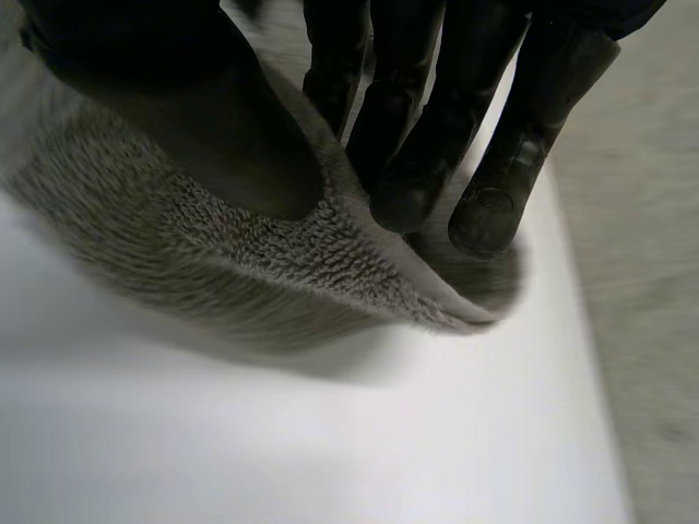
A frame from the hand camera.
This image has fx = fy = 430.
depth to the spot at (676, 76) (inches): 26.5
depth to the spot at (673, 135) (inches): 25.6
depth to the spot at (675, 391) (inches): 22.0
